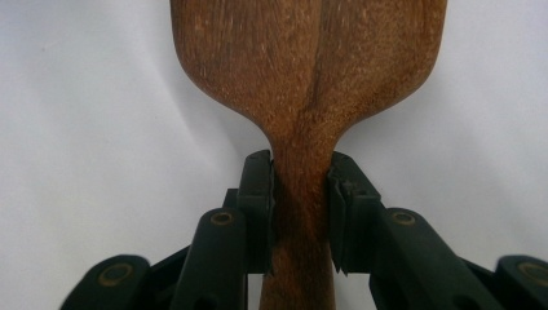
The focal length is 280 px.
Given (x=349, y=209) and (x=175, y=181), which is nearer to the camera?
(x=349, y=209)

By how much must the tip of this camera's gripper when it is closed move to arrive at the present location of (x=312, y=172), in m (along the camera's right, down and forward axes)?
(0.001, -0.002, -0.038)

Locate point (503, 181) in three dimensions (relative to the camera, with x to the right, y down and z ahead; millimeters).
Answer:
(91, 11, 111)

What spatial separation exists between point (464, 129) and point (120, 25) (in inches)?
5.81

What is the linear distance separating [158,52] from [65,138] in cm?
5.2

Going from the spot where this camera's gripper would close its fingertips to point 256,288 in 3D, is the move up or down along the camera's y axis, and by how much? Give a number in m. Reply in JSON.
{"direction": "down", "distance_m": 0.040}

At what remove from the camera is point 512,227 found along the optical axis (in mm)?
110

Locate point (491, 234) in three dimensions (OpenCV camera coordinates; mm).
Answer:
(86, 31, 110)

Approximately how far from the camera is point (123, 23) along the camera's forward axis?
11.7cm

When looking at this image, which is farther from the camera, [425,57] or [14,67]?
[14,67]

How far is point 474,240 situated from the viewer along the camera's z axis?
4.32 inches

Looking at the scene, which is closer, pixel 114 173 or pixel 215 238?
pixel 215 238

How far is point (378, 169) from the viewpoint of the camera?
11.2 centimetres

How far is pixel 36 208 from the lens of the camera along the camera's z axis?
114 mm

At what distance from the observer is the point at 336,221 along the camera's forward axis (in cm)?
7.1

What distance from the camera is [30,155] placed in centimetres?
11.5

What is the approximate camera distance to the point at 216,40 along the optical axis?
2.69 inches

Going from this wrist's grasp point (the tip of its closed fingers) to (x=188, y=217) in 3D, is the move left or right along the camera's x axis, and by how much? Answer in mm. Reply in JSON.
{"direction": "left", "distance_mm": 43}

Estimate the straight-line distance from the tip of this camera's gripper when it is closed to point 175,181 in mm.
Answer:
49

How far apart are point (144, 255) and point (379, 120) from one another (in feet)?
0.357

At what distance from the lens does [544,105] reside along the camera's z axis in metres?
0.112

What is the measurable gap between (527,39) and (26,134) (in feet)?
0.685

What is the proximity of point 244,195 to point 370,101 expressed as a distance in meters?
0.039

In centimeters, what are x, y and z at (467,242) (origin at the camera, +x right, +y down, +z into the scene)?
(7.6, 3.5, 11.0)

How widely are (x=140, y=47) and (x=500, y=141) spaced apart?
15.2cm
